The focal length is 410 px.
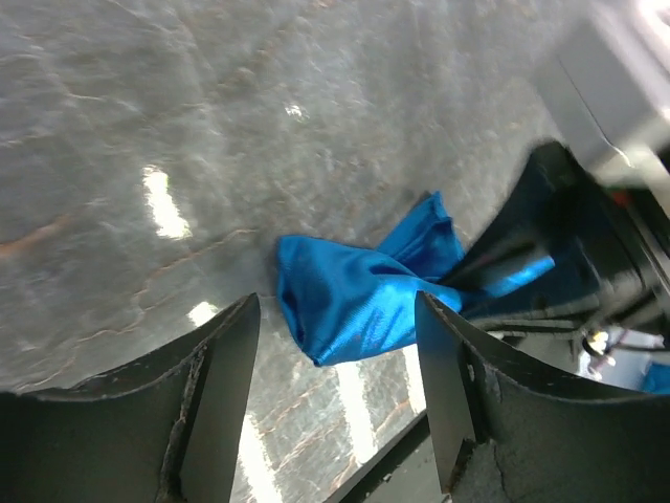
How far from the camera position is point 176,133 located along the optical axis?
146 millimetres

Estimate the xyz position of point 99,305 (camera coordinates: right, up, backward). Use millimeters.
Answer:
(-81, -18, -138)

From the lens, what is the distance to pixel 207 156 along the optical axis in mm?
155

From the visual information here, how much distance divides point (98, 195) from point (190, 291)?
0.154 ft

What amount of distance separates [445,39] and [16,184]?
0.728 ft

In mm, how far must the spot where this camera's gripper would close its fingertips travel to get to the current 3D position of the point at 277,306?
46

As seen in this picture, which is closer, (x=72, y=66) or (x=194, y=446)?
(x=194, y=446)

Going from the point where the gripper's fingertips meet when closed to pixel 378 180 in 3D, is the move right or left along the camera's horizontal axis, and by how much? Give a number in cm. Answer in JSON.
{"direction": "right", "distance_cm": 2.2}

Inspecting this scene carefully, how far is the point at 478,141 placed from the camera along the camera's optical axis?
0.276 m

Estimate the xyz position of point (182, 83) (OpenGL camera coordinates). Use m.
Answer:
(-0.056, 0.060, -0.145)

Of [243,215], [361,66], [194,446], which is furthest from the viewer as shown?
[361,66]

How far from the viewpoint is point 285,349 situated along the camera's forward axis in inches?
7.59

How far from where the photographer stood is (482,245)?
0.205 m

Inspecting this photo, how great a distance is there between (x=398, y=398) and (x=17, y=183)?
8.70 inches

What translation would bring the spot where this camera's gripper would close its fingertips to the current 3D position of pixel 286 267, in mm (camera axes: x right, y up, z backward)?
(-22, 12, -29)

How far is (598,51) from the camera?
0.100 meters

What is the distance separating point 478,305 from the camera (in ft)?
0.687

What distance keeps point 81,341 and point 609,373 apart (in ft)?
2.207

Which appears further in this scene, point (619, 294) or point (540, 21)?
point (540, 21)

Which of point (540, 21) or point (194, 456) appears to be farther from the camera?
point (540, 21)

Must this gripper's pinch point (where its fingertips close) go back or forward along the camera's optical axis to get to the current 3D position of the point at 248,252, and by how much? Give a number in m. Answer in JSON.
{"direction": "forward", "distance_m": 0.023}

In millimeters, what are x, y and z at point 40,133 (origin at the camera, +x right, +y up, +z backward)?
(-89, 35, -120)

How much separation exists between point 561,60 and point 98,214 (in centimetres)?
14.6

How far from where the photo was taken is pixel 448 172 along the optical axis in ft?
0.846

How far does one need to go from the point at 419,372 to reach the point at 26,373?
0.689 ft

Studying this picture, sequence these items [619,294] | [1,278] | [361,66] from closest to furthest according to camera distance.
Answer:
[1,278], [619,294], [361,66]

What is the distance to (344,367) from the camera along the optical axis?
0.221m
